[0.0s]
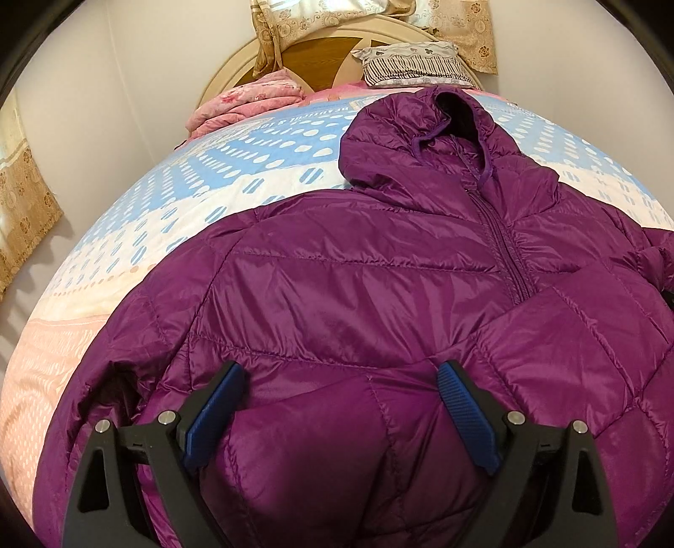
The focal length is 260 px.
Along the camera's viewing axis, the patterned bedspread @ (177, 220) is 29 centimeters out.
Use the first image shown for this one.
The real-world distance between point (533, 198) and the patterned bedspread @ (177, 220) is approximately 40 centimeters.
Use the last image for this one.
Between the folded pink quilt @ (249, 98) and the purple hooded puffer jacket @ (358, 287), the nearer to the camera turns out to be the purple hooded puffer jacket.
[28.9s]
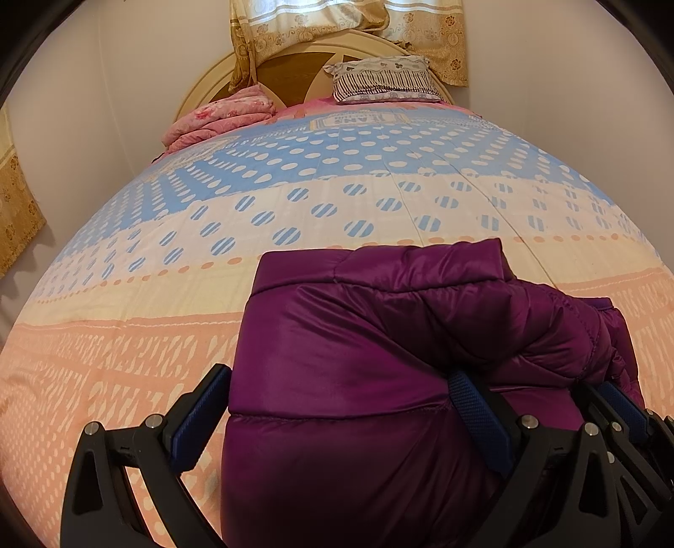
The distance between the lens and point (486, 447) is 6 centimeters.
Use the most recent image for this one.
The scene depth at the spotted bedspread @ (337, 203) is 29 centimeters.
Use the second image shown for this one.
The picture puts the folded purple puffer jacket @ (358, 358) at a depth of 8 centimeters.
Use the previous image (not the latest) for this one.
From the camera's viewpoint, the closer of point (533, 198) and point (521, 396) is point (521, 396).
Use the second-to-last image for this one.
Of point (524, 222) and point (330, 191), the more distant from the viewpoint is point (330, 191).
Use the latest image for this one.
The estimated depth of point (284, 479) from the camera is 6 centimeters.
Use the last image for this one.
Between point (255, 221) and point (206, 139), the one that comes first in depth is point (255, 221).
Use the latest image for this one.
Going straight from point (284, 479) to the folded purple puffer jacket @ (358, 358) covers 5 centimeters.
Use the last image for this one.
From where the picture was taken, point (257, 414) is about 7 centimeters away.
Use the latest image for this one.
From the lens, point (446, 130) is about 53 centimeters away.
